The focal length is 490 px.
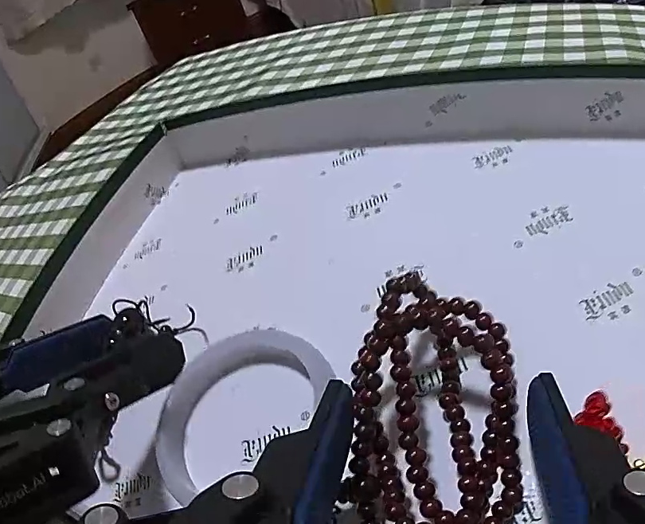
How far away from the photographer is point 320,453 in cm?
9.2

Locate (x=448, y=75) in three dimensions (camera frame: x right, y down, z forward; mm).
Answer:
(53, -84, 203)

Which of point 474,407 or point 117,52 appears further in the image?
point 117,52

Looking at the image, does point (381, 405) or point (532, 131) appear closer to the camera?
point (381, 405)

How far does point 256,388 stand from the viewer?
0.546ft

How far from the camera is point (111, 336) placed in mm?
192

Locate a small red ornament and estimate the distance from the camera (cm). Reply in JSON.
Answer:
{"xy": [595, 411], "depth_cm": 10.7}

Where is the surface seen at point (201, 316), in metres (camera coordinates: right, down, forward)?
(-0.052, 0.022, 0.203)

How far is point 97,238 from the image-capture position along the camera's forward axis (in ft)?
0.82

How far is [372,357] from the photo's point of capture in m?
0.14

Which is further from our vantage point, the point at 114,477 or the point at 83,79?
the point at 83,79

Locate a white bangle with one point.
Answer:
(189, 439)

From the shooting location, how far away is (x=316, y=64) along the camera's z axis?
1.322 feet

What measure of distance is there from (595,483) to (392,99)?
19.2 cm

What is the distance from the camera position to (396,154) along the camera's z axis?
228 mm

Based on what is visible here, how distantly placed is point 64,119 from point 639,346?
109.19 inches

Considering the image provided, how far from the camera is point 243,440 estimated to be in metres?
0.15

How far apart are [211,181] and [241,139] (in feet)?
0.10
